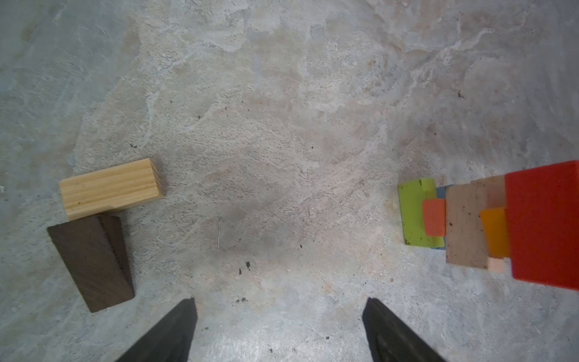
- For the log: distance between the tan block at [111, 188] and the lime green block at [413, 216]? Reply in plain English.
- About 26.2 cm apart.
- Can you tell me whether the orange bar at [495, 231] or the tan bar at [465, 225] is closer to the camera? Reply in plain English.
- The orange bar is nearer.
- Looking at the tan block at [111, 188], how wide is it? Reply in plain English.
- The tan block at [111, 188]: about 3.0 cm.
- For the log: distance between the orange bar at [495, 231] and the dark brown block at [93, 263]? Reply in plain English.
- My estimate is 27.0 cm.
